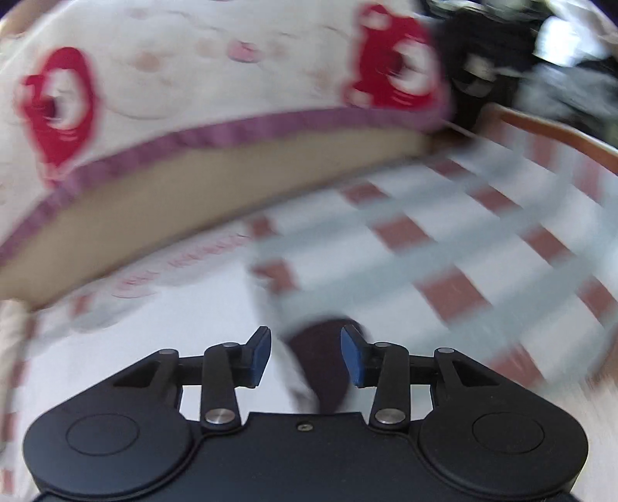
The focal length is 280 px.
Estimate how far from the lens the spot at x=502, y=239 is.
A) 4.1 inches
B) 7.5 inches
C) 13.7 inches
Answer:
C
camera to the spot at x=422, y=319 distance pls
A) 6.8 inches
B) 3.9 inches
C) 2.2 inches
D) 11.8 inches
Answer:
D
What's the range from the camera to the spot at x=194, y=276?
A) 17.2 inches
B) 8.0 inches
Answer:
A
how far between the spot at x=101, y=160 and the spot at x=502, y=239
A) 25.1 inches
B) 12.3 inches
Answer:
A
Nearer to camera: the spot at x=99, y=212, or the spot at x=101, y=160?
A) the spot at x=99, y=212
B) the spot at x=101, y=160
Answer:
B
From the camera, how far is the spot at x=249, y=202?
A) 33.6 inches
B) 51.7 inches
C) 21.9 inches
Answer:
C
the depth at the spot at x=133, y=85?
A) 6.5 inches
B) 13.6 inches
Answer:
B
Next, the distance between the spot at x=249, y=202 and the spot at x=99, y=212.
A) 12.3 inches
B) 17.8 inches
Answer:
A
